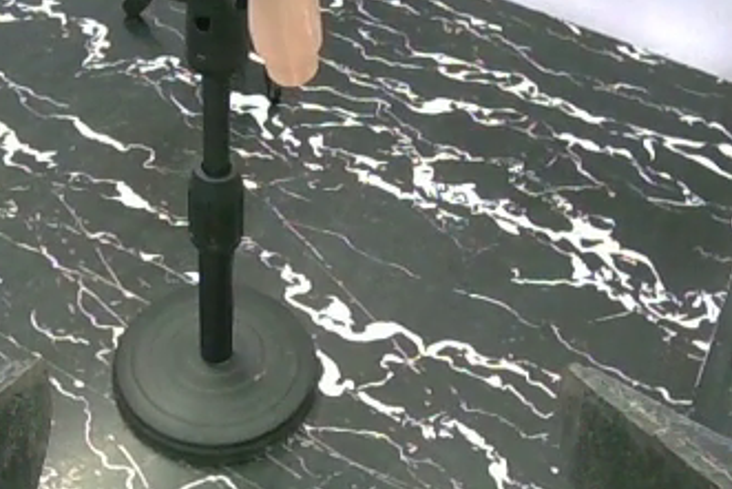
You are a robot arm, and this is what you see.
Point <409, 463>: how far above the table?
approx. 0.0 inches
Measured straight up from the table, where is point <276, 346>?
approx. 0.6 inches
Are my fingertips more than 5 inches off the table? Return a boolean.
true
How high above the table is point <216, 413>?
approx. 0.7 inches
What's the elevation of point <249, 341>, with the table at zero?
approx. 0.7 inches
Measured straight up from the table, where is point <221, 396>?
approx. 0.7 inches
